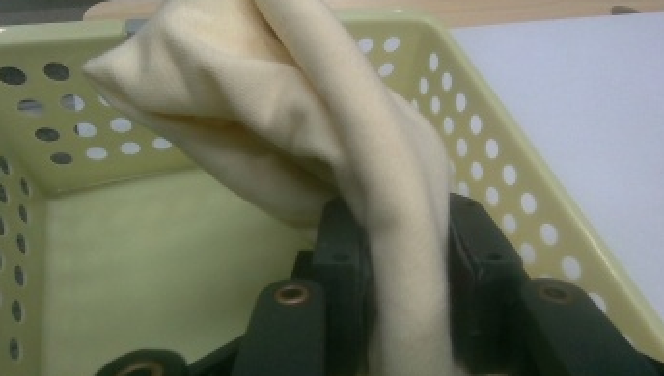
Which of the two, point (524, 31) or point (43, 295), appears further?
point (524, 31)

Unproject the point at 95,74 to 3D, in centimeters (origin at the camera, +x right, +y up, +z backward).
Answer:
(-5.0, 2.4, -9.3)

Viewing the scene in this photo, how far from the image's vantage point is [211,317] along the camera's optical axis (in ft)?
0.63

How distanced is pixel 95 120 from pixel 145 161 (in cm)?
3.3

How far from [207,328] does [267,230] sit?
0.06 meters

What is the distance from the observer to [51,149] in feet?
0.66

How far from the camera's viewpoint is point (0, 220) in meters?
0.17

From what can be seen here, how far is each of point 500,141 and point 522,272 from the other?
0.371 ft

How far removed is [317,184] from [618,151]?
11.30 inches

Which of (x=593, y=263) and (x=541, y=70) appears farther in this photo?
(x=541, y=70)

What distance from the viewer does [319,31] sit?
0.09 metres

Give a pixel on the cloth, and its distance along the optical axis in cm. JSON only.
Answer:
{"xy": [336, 145], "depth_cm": 9.0}

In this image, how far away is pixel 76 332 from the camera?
18.0 cm

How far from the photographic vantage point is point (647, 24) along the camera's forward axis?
0.41 m

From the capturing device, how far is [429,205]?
0.08 meters

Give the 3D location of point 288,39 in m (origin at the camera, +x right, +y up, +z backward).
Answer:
(-0.009, 0.031, -0.090)

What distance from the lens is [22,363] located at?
0.16 m

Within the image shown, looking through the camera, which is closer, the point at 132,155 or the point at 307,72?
the point at 307,72
